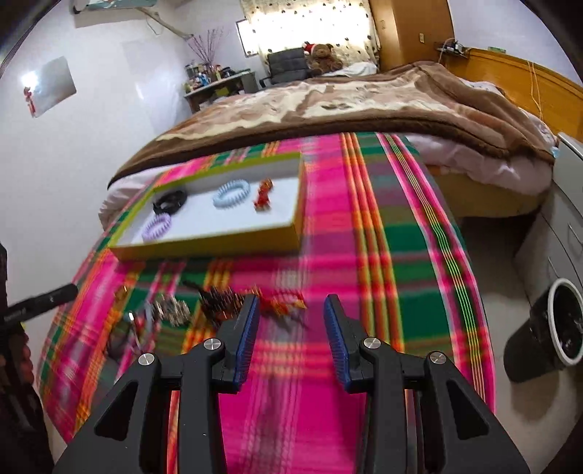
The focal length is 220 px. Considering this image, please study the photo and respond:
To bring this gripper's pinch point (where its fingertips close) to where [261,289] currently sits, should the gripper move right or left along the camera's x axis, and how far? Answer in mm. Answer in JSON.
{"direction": "left", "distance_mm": 25}

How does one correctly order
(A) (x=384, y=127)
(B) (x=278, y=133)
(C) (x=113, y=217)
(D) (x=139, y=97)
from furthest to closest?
(D) (x=139, y=97) > (C) (x=113, y=217) > (B) (x=278, y=133) > (A) (x=384, y=127)

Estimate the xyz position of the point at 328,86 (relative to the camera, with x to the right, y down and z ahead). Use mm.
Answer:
(251, -1036, 1193)

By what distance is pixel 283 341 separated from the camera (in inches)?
6.00

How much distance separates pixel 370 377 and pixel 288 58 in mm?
2655

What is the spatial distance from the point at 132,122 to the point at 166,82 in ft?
2.312

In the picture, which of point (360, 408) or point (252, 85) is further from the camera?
point (252, 85)

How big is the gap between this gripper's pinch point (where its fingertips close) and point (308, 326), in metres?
0.038

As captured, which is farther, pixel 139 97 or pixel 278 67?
pixel 278 67

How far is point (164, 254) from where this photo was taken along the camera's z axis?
23.4 cm

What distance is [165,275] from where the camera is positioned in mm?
225

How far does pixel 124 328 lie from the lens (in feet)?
0.602

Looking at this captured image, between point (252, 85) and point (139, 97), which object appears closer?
point (139, 97)

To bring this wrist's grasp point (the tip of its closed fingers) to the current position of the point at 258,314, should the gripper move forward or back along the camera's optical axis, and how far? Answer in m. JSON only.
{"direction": "back", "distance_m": 0.020}

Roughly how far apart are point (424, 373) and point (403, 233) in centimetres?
15.3

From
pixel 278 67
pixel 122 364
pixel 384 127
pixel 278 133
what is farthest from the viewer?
pixel 278 67

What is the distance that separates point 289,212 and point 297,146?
182 millimetres

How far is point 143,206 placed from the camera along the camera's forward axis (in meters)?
0.324

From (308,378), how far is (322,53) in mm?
2640

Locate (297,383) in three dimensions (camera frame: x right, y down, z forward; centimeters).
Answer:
(0.5, 9.1, 12.8)

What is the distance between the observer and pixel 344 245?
19.8 centimetres

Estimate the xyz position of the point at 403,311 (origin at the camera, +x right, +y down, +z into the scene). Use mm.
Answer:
(84, 48, 144)

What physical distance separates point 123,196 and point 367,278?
0.819m

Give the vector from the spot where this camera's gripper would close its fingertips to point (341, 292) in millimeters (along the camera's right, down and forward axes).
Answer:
(39, 1, 39)

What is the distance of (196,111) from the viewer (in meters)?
2.074

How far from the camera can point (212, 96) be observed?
2.074 meters

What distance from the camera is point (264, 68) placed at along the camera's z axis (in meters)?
1.992
